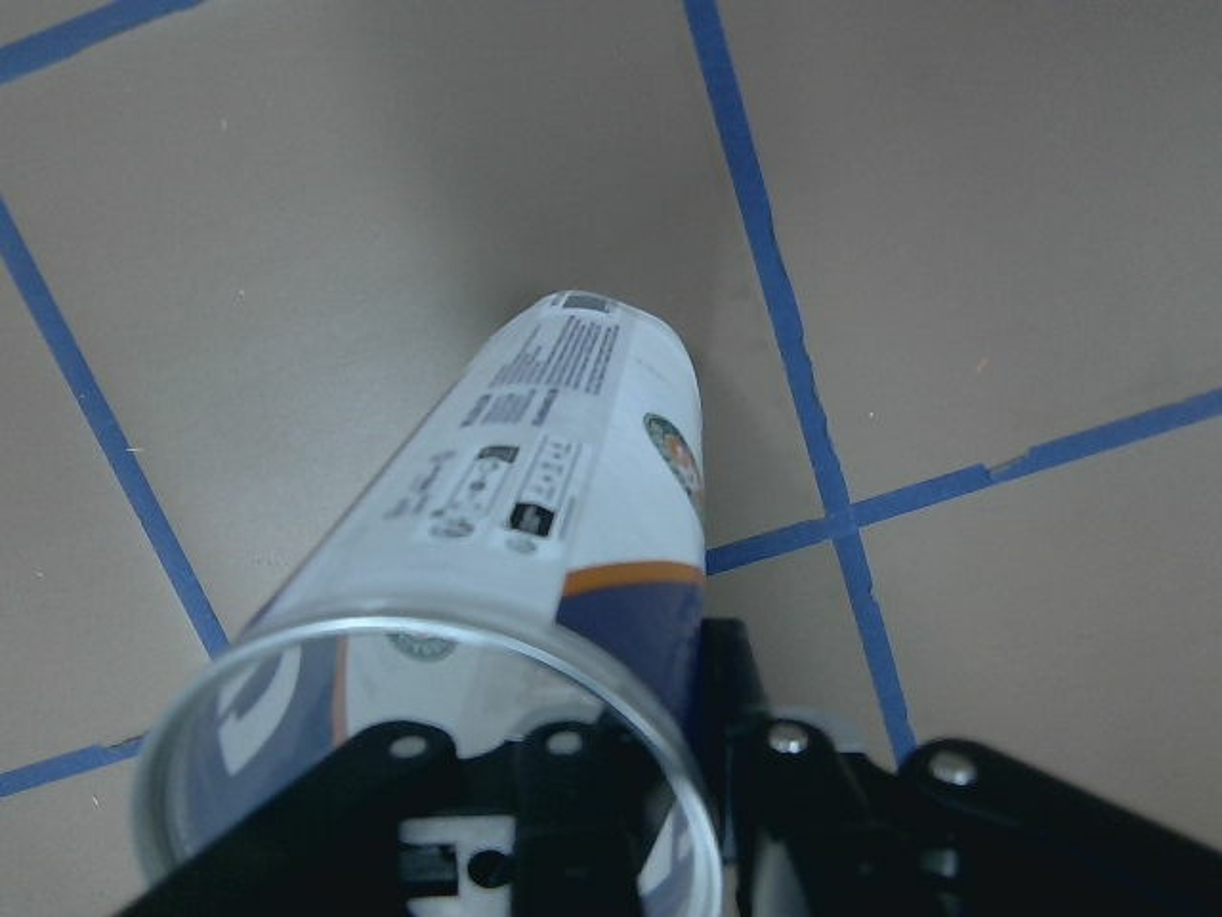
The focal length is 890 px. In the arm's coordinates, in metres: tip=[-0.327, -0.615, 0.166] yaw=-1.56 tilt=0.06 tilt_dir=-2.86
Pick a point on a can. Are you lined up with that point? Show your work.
Can: pixel (506, 587)
Going straight down, the gripper lands at: (691, 672)
Gap right in the picture ≈ -0.030 m
Gap up in the picture ≈ 0.023 m
Picture right, in the arm's axes = (cos(yaw), sin(yaw)) = (cos(-1.56), sin(-1.56)) = (0.011, -1.000)
Picture up, in the arm's axes = (-sin(yaw), cos(yaw)) = (1.000, 0.011)
Move = gap right × picture right + gap up × picture up = -0.030 × (0.011, -1.000) + 0.023 × (1.000, 0.011) = (0.023, 0.030) m
Goal = tip + move = (-0.327, -0.615) + (0.023, 0.030) = (-0.304, -0.585) m
Length of the move = √(0.023² + 0.030²) = 0.038 m
Lined up (within 0.02 m)? 0.038 ≥ 0.02, so no
